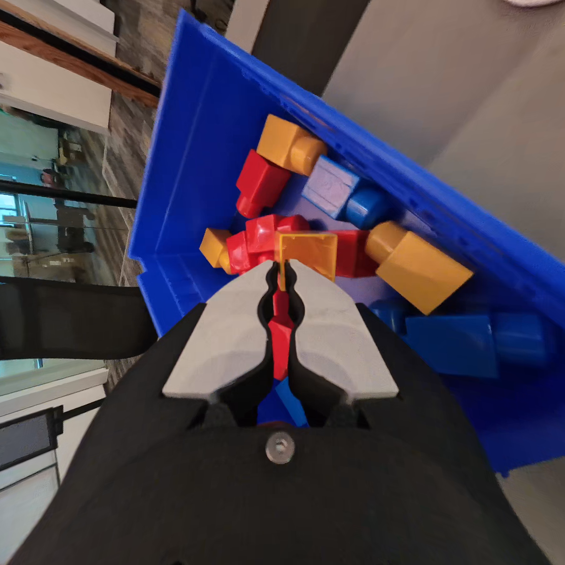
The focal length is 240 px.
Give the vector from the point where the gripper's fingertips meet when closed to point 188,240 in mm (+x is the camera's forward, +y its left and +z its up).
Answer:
(139, 111, 40)

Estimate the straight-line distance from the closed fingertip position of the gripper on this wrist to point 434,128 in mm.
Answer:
131

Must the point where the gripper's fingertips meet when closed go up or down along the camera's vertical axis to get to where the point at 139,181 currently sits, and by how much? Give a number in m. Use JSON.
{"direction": "up", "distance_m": 1.033}

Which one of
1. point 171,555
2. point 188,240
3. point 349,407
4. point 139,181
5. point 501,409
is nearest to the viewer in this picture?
point 171,555

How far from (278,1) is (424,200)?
0.923ft

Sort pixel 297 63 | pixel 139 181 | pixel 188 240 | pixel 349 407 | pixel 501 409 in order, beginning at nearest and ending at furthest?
pixel 349 407
pixel 501 409
pixel 297 63
pixel 188 240
pixel 139 181

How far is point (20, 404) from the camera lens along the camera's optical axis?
11.045ft

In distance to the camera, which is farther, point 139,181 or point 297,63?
point 139,181

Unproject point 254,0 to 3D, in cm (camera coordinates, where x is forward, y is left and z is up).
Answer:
(24.5, 2.9, 29.1)

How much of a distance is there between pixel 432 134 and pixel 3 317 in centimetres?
113.0

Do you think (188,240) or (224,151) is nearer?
(224,151)

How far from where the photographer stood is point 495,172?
13.3 cm

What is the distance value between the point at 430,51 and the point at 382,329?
0.184 m

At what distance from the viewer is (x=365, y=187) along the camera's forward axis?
0.156 metres

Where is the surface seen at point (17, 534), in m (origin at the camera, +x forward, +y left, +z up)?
(2.792, 3.117, -2.965)

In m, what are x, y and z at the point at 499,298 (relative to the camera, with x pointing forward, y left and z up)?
(0.131, -0.120, -0.009)

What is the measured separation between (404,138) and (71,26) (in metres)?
3.871

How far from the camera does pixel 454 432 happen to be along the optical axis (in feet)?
0.181

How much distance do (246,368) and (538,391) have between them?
133mm

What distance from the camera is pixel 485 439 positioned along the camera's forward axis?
10.7 centimetres

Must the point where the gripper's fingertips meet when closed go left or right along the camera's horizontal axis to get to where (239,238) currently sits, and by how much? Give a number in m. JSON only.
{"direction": "left", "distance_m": 0.042}

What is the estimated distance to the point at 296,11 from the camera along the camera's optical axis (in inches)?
8.35

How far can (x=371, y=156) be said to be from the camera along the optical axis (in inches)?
3.28

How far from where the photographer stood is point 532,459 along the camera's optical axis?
0.095 meters

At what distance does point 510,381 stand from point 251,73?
21.3 centimetres

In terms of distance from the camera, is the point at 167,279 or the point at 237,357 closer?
the point at 237,357

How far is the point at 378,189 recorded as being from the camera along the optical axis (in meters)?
0.156
